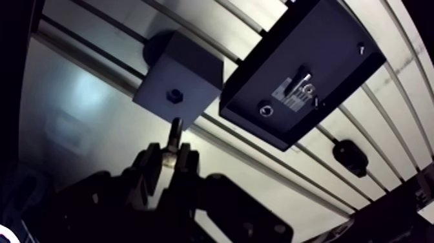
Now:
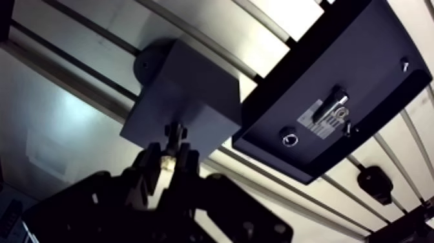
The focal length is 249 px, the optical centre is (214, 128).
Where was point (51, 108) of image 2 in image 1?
[72, 87]
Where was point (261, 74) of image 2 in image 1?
[241, 58]
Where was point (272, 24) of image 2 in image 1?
[248, 19]
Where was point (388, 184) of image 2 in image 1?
[363, 159]
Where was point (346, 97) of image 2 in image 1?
[309, 75]
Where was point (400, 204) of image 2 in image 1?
[380, 182]
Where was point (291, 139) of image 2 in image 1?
[267, 110]
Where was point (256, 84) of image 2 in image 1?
[237, 66]
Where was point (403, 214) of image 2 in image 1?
[384, 193]
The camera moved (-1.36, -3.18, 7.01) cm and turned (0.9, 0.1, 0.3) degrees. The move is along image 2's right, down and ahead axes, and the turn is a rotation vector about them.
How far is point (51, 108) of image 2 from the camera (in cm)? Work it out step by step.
In image 1: (72, 87)
Lens distortion: too large to triangulate
Estimated depth: about 25.9 cm
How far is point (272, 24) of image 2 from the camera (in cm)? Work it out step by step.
In image 1: (248, 19)
Lens distortion: too large to triangulate
Estimated depth: about 21.1 cm
